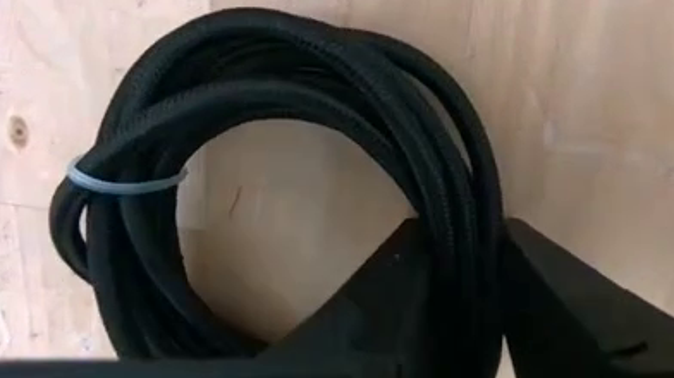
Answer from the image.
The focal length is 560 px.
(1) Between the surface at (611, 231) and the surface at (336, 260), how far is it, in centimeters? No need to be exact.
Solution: 5 centimeters.
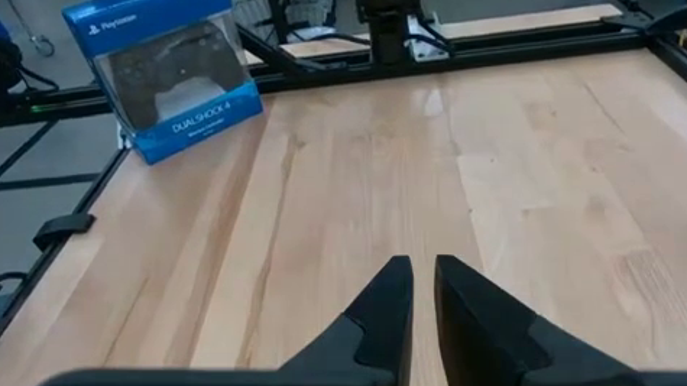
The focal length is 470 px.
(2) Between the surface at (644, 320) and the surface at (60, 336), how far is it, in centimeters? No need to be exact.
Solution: 46 centimeters.
